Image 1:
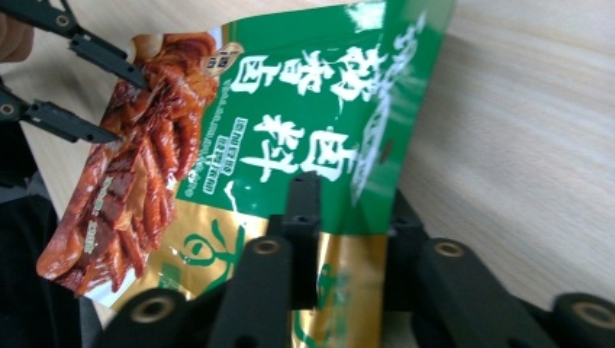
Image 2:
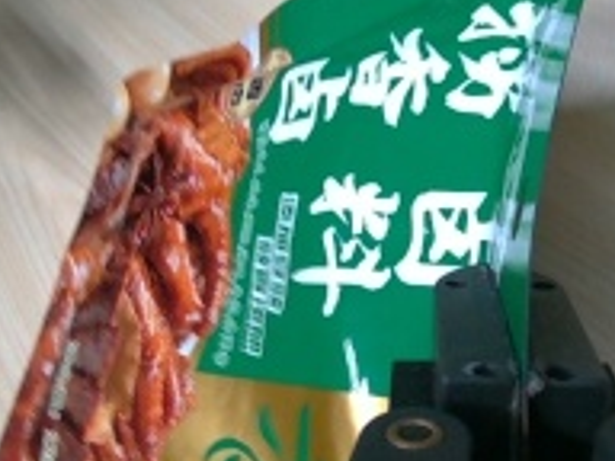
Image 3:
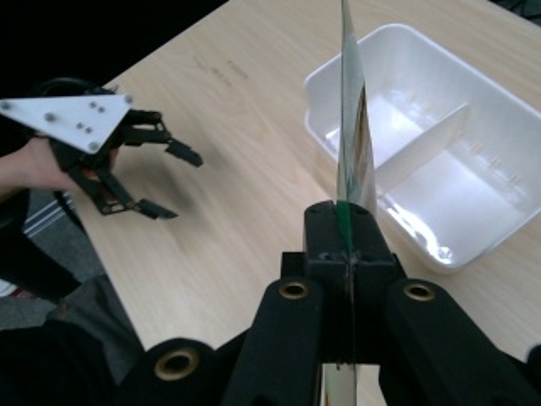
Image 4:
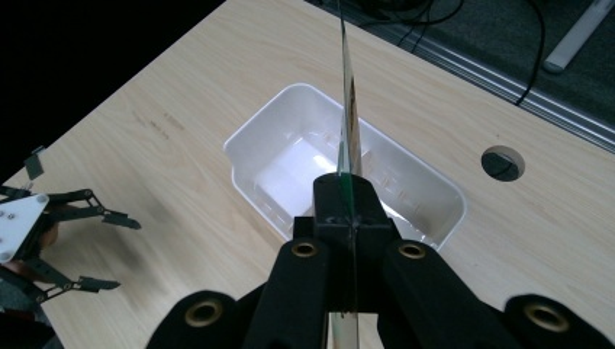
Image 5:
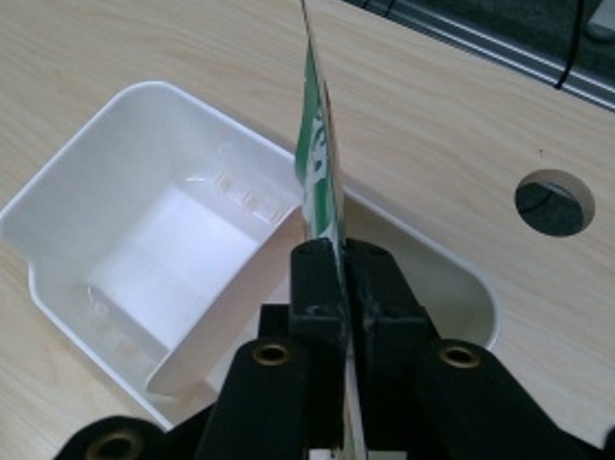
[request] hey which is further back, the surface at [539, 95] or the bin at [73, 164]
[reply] the surface at [539, 95]
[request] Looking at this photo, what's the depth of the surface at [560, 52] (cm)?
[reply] 120.3 cm
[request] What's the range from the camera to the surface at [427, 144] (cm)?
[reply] 34.7 cm
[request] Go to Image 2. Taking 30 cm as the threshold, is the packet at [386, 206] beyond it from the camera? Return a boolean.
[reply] false
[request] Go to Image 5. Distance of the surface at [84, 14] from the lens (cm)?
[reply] 42.8 cm
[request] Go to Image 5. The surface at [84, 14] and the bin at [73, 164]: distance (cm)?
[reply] 23.9 cm
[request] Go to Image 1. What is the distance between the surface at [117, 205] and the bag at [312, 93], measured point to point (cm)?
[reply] 12.0 cm
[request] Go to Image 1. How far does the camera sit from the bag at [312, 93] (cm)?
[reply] 13.4 cm
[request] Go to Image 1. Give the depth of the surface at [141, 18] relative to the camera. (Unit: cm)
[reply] 23.8 cm
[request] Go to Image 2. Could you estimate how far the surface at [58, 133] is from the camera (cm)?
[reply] 28.8 cm
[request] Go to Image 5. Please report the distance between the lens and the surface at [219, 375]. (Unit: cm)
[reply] 29.0 cm
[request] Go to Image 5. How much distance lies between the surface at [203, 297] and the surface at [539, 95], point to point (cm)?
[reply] 27.9 cm
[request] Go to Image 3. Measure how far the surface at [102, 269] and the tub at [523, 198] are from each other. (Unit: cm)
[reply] 120.1 cm
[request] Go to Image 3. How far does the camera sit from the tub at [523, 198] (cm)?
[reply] 34.4 cm
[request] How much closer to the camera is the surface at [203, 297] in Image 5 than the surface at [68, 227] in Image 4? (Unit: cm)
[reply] 13.2 cm
